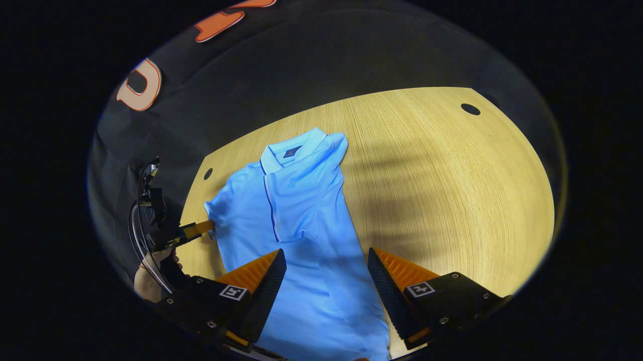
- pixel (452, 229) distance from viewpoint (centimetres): 15.7
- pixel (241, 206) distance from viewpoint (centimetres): 33.4
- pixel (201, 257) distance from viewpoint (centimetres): 31.4
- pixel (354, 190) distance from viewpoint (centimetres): 25.3
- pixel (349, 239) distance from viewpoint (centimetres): 20.5
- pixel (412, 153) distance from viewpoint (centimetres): 24.9
